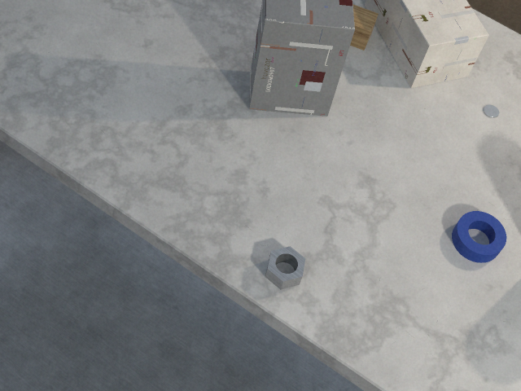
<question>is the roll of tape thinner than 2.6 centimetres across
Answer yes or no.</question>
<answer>No</answer>
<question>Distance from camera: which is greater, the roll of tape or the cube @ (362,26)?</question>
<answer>The cube</answer>
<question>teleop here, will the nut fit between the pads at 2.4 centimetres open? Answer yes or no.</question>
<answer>No</answer>
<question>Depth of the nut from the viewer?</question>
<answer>86.3 centimetres</answer>
